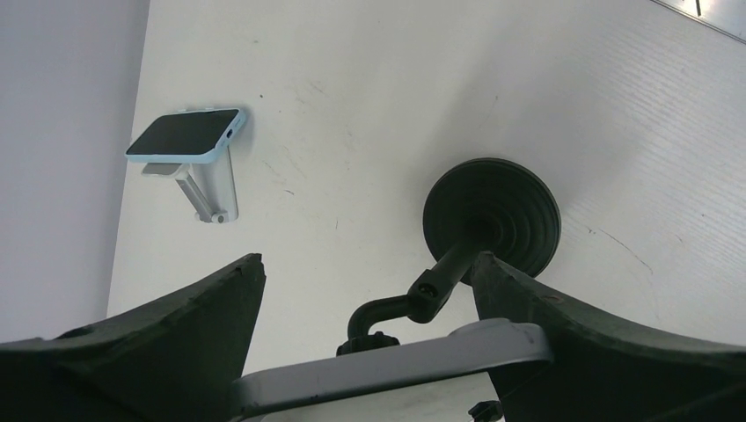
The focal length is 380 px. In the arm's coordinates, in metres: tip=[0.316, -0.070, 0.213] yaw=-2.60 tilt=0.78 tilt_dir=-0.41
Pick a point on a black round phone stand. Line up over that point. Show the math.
Black round phone stand: pixel (490, 193)
Spot straight below the gripper: (489, 182)
Gap right in the picture ≈ 0.002 m
Gap up in the picture ≈ -0.008 m
Picture right, in the arm's axes = (cos(yaw), sin(yaw)) = (cos(-2.60), sin(-2.60)) = (-0.857, -0.516)
Picture up, in the arm's axes = (-sin(yaw), cos(yaw)) = (0.516, -0.857)
Move = gap right * picture right + gap up * picture up = 0.002 * (-0.857, -0.516) + (-0.008) * (0.516, -0.857) = (-0.006, 0.006) m
Goal = tip + move = (0.316, -0.070) + (-0.006, 0.006) = (0.310, -0.064) m
Distance to move = sqrt((-0.006)^2 + 0.006^2) = 0.008 m
Lined up already (within 0.02 m)? 0.008 < 0.02, so yes
